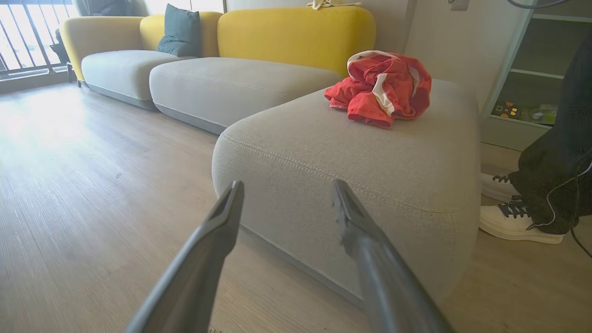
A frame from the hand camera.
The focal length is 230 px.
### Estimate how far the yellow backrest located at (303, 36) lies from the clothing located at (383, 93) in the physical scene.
93.9 cm

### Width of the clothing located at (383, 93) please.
20.2 cm

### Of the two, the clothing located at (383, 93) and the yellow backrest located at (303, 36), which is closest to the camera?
the clothing

